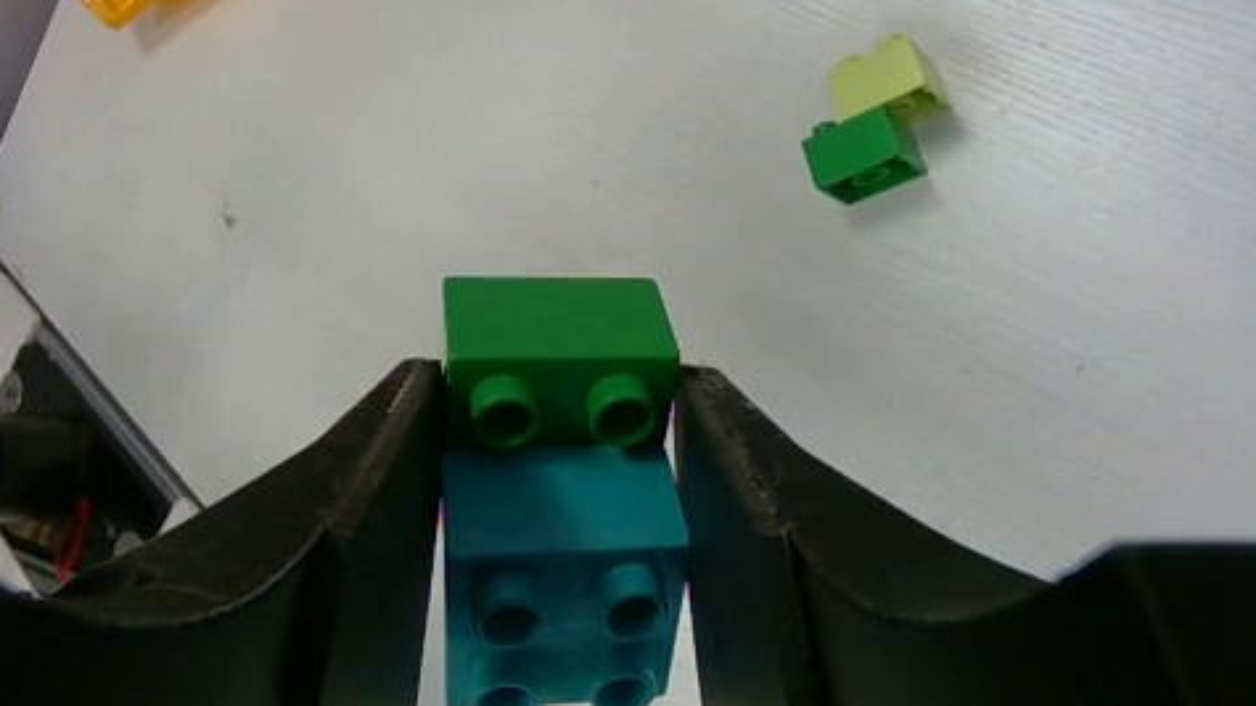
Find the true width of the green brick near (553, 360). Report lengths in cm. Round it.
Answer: Around 3 centimetres, I'd say.
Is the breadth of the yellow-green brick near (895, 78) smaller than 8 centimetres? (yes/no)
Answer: Yes.
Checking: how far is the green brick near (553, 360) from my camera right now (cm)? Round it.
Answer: The camera is 14 centimetres from the green brick near (553, 360).
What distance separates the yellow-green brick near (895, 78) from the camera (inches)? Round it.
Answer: Somewhere near 14 inches.
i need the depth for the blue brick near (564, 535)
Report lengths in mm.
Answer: Roughly 130 millimetres from the viewpoint.
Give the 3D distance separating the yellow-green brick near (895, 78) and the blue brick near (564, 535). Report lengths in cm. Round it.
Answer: That's roughly 27 centimetres.
